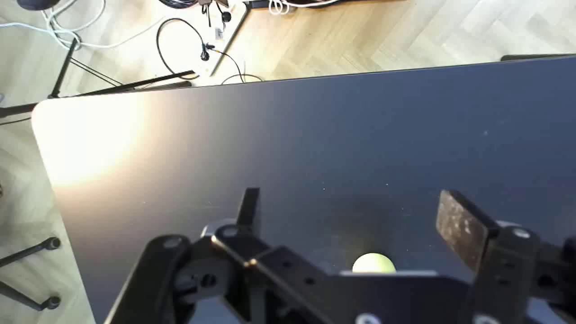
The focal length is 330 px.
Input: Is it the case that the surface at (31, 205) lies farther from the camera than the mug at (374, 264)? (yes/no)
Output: Yes
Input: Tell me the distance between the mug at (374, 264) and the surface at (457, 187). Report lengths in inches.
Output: About 9 in
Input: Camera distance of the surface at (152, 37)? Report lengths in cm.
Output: About 149 cm
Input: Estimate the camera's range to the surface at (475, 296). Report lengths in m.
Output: About 0.08 m
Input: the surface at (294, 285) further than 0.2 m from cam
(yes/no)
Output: No
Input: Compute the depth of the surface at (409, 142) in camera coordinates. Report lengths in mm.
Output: About 608 mm
